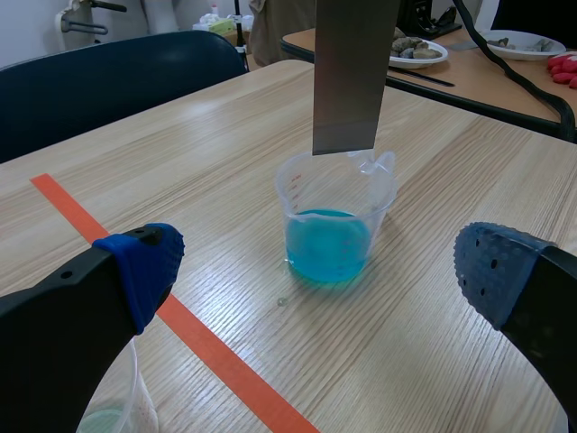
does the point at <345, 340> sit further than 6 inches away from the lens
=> Yes
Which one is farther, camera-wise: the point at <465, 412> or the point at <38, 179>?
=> point at <38, 179>
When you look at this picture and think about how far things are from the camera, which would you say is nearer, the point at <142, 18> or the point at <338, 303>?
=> point at <338, 303>
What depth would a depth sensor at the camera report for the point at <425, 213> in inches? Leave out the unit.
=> 15.0
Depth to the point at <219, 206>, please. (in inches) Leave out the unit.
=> 15.3
